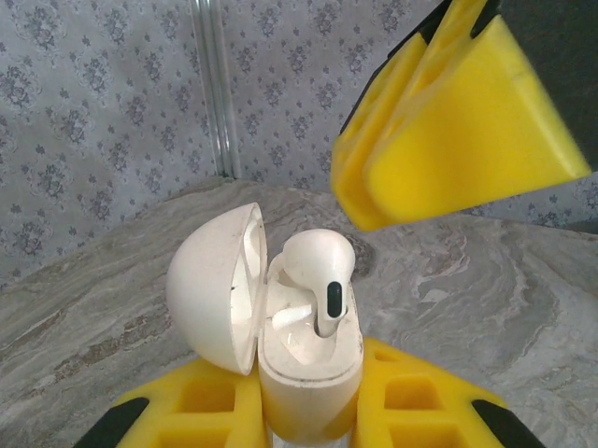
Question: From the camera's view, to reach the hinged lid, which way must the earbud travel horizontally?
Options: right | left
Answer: left

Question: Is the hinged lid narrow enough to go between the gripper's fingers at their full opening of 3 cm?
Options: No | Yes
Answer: Yes

